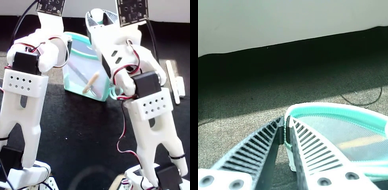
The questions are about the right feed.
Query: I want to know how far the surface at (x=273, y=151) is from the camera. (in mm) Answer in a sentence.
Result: The surface at (x=273, y=151) has a depth from the camera of 118 millimeters.
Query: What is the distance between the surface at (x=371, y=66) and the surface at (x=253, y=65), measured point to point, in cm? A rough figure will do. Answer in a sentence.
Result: The distance from the surface at (x=371, y=66) to the surface at (x=253, y=65) is 21 centimeters.
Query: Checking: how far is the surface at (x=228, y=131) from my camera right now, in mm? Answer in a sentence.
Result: The surface at (x=228, y=131) sits 288 millimeters from the camera.
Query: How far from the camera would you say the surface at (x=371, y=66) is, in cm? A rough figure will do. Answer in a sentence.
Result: The camera is separated from the surface at (x=371, y=66) by 31 centimeters.
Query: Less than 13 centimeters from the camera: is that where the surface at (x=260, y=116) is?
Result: nope
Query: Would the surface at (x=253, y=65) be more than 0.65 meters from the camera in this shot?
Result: nope
